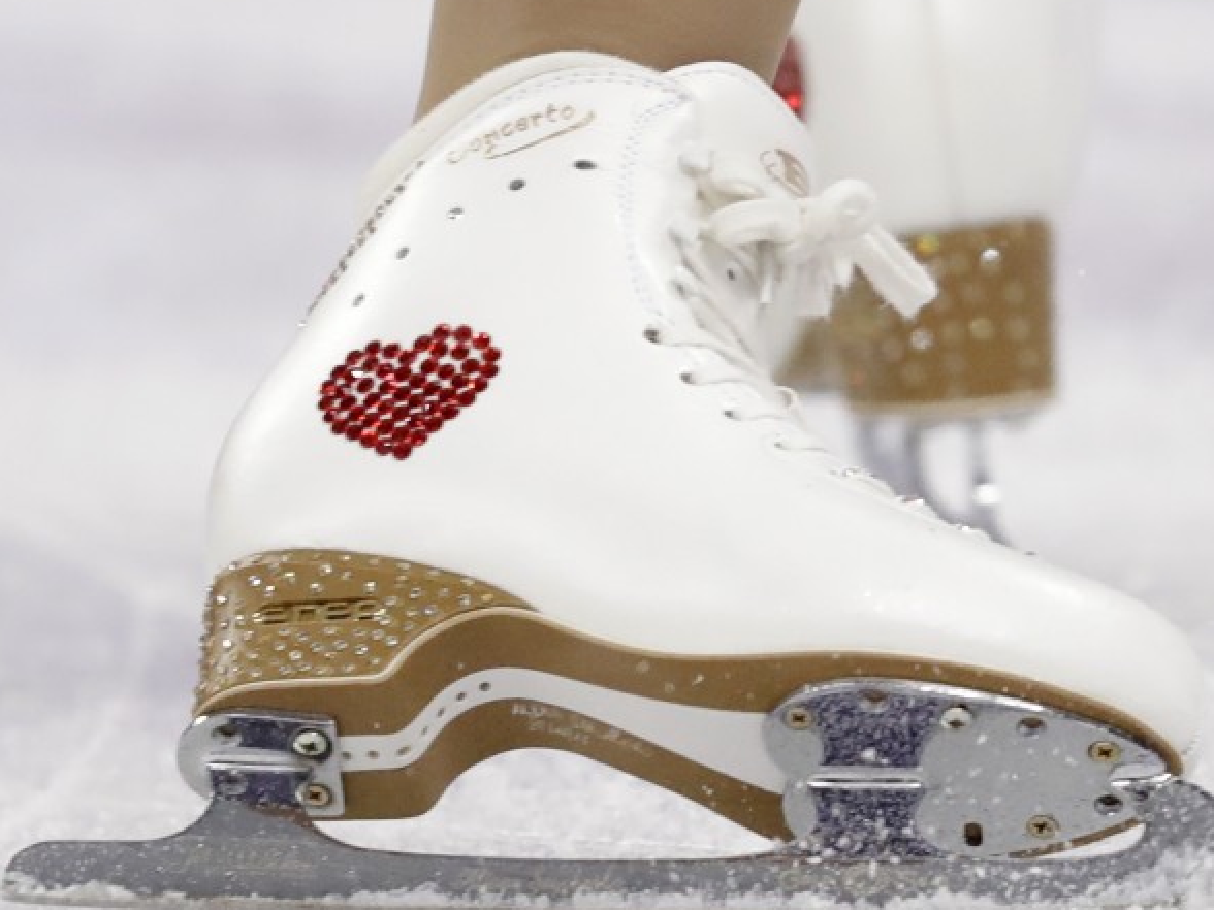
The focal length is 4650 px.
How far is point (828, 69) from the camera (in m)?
1.464
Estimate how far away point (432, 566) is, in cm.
103.4
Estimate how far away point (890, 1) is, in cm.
146.8
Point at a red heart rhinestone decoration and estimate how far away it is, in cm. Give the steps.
Position in the image: (407, 386)
Edge pixels: (325, 421), (496, 349)
Size in the image = √((496 − 325)² + (421 − 349)²) = 186 px
Physical size ≈ 4.2 cm
Depth = focal length × physical size ÷ size in the image = 4650 × 4.2 ÷ 186 = 105.0 cm
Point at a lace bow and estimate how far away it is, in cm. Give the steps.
Position in the image: (820, 248)
Edge pixels: (707, 219), (936, 283)
Size in the image = √((936 − 707)² + (283 − 219)²) = 238 px
Physical size ≈ 5.7 cm
Depth = focal length × physical size ÷ size in the image = 4650 × 5.7 ÷ 238 = 111.4 cm
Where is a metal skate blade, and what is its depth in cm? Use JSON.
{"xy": [605, 892], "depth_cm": 101.0}
